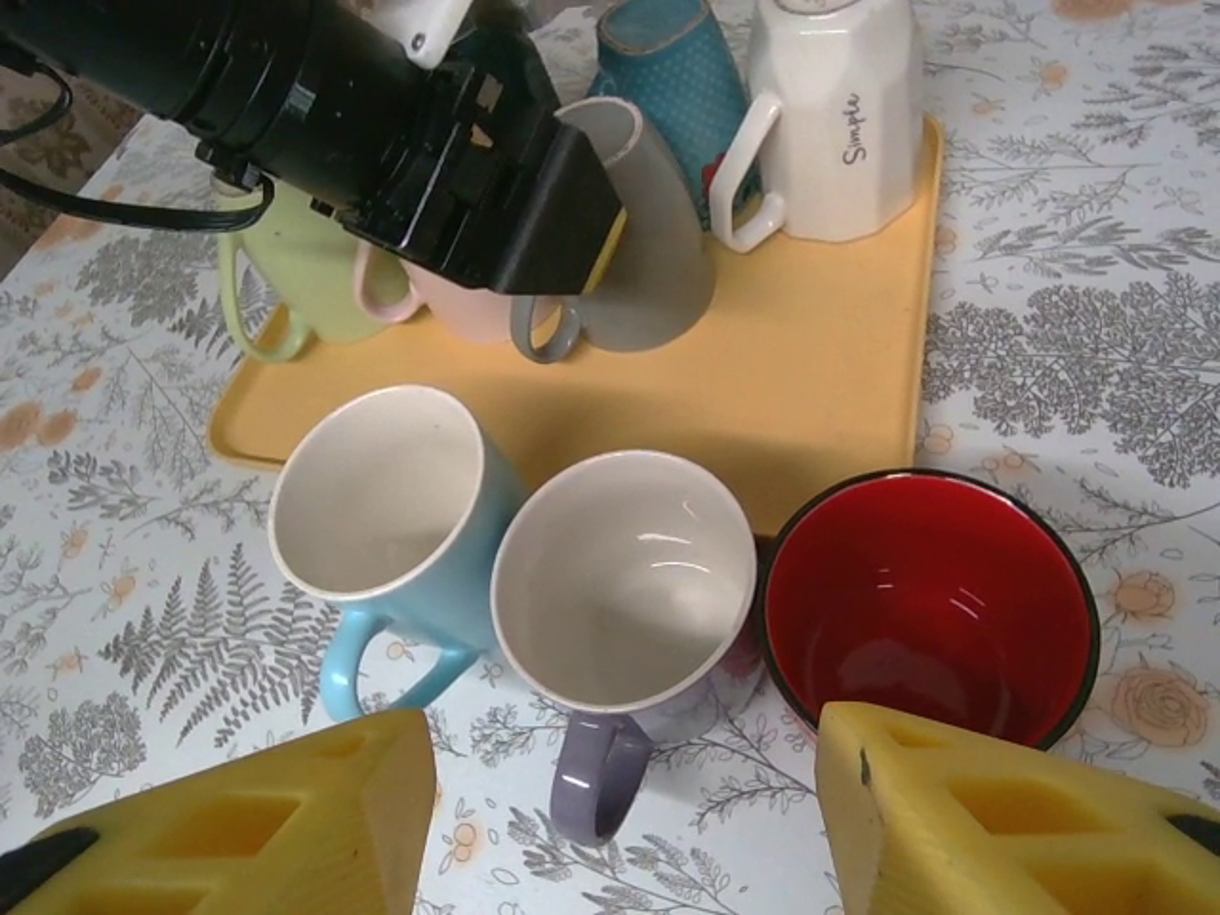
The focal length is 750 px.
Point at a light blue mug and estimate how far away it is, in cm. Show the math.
Pixel: (372, 500)
Edges: (356, 399), (453, 682)
Size in pixels = sqrt((453 - 356)^2 + (682 - 399)^2) = 299 px
Real size ≈ 11.5 cm
Distance from the camera = focal length * real size / size in pixels = 750 * 11.5 / 299 = 28.8 cm
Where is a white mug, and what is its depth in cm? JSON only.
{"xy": [839, 115], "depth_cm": 32.4}
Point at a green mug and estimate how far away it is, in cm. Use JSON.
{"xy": [307, 286], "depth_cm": 40.6}
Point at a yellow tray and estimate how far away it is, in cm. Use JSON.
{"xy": [839, 363], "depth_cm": 34.8}
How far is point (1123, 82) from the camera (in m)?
0.390
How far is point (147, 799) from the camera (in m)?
0.068
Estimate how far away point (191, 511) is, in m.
0.417
